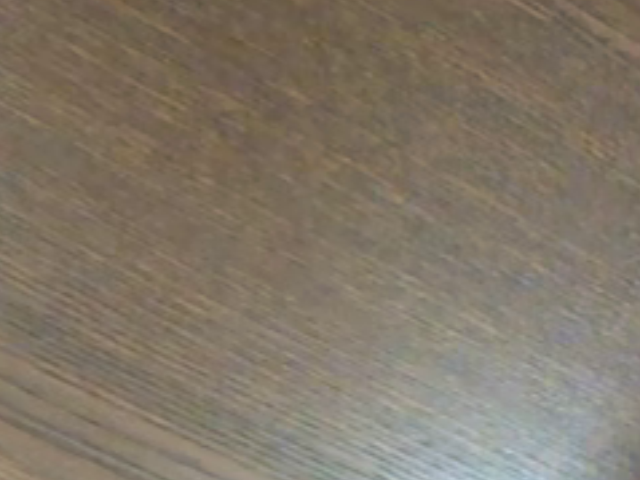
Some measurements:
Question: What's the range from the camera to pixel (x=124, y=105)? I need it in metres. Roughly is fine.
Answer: Approx. 0.22 m

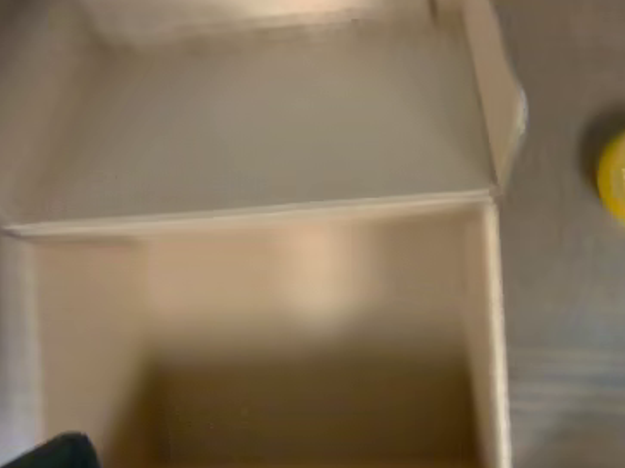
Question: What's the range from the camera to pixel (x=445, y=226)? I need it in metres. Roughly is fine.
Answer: Approx. 0.30 m

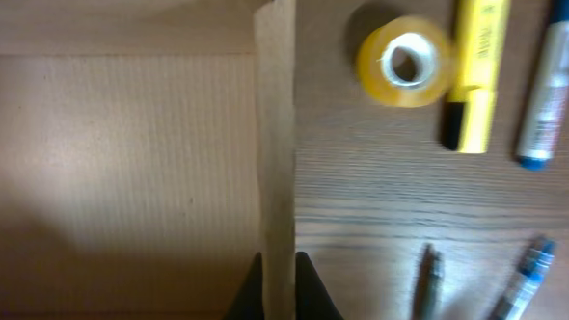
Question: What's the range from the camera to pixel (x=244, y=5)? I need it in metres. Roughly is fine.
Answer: Approx. 0.14 m

